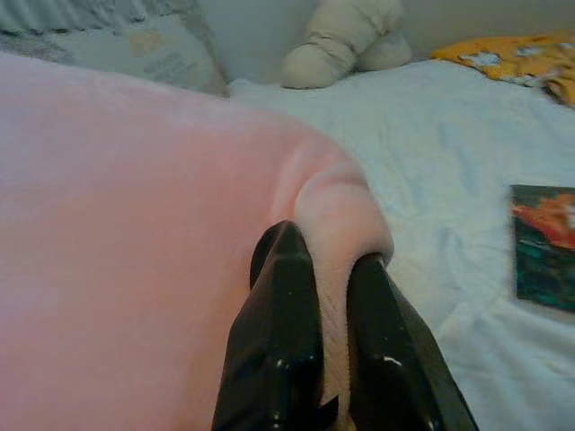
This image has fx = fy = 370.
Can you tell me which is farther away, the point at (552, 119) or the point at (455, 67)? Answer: In terms of distance to the camera, between the point at (552, 119) and the point at (455, 67) the larger belongs to the point at (455, 67).
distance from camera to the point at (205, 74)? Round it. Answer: As far as I can tell, the point at (205, 74) is 104cm from the camera.
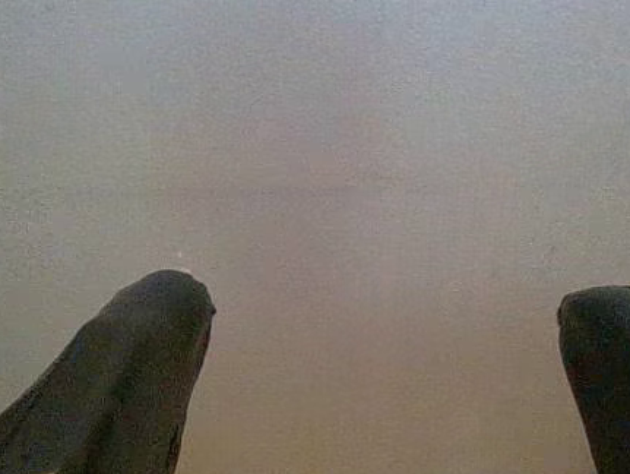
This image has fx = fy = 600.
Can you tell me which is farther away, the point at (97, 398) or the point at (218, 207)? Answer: In terms of distance to the camera, between the point at (97, 398) and the point at (218, 207) the larger belongs to the point at (218, 207).
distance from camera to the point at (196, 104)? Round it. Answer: As far as I can tell, the point at (196, 104) is 37cm from the camera.
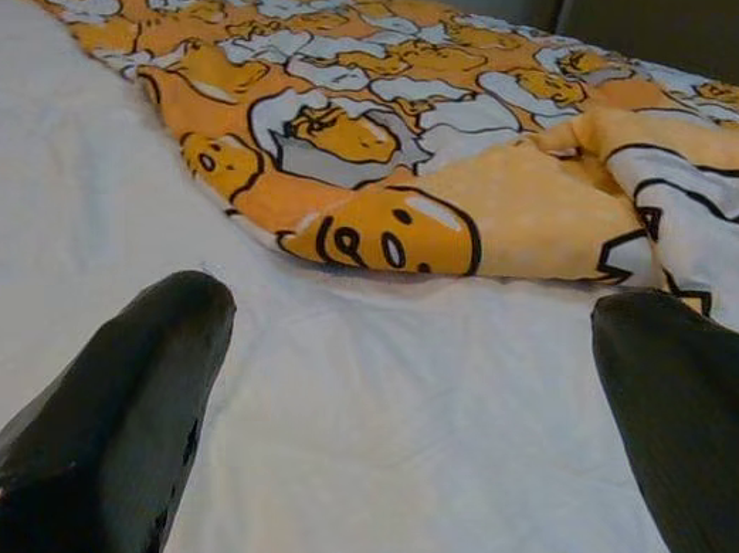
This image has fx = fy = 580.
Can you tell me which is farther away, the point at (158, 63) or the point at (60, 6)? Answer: In terms of distance to the camera, between the point at (158, 63) and the point at (60, 6) the larger belongs to the point at (60, 6).
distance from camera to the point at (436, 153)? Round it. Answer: As far as I can tell, the point at (436, 153) is 52cm from the camera.
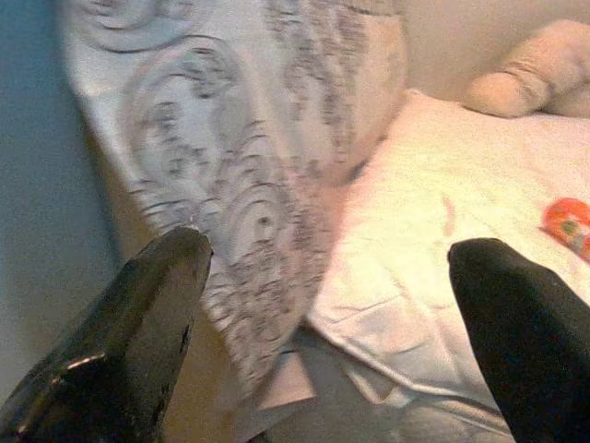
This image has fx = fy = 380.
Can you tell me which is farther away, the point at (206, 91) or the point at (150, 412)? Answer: In terms of distance to the camera, between the point at (206, 91) and the point at (150, 412) the larger belongs to the point at (206, 91).
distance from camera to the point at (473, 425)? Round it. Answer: As far as I can tell, the point at (473, 425) is 41cm from the camera.
